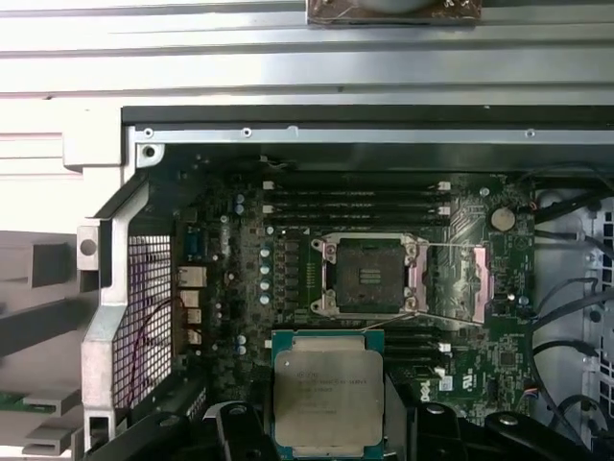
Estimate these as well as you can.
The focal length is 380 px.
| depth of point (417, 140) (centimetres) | 18.7 |
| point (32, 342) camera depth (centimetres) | 30.6 |
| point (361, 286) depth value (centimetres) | 33.6 |
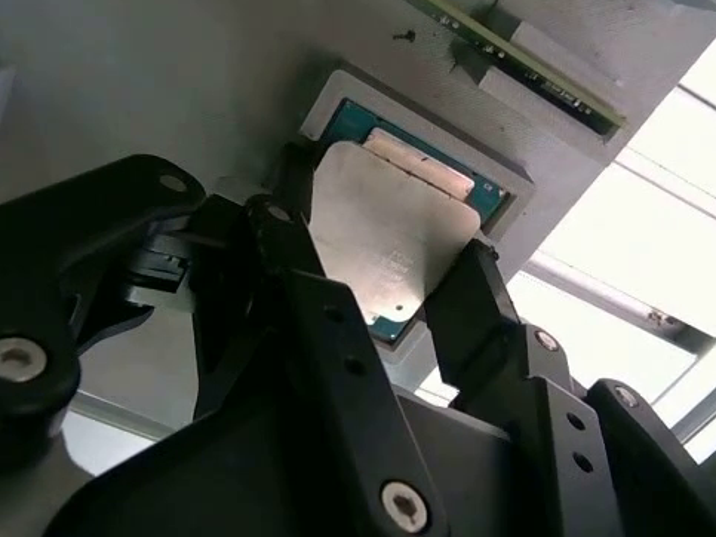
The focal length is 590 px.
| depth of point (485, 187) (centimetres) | 14.4 |
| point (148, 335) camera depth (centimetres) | 18.0 |
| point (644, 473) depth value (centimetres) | 10.3 |
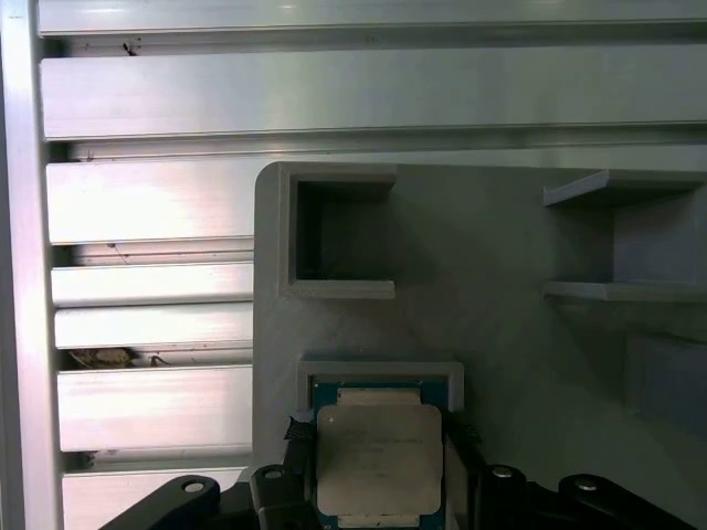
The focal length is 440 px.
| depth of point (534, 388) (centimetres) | 16.4 |
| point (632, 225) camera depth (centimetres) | 15.1 |
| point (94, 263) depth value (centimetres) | 16.9 |
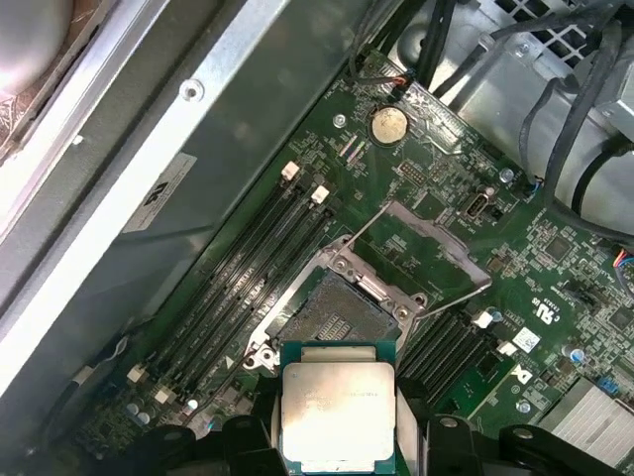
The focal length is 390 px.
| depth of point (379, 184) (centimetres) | 23.0 |
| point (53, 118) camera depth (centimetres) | 25.4 |
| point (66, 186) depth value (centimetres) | 8.2 |
